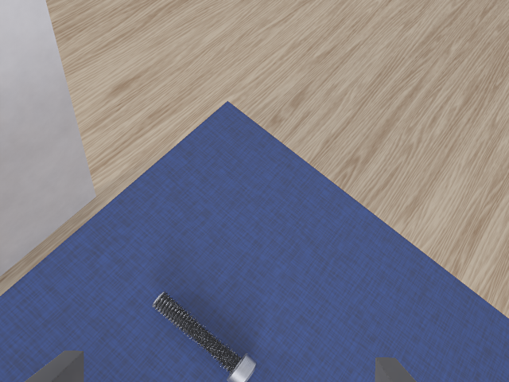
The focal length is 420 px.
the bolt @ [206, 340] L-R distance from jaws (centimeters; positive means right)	-3.1
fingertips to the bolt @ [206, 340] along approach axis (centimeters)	17.8
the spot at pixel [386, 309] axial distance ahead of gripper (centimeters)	24.1
